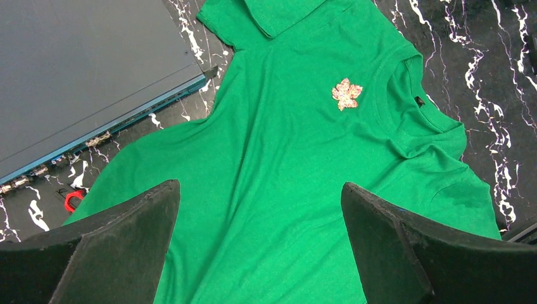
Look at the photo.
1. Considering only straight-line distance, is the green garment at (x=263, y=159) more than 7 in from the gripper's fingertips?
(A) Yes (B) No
(A)
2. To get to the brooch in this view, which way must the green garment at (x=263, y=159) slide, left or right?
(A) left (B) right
(B)
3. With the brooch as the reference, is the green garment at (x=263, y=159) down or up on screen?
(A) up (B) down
(B)
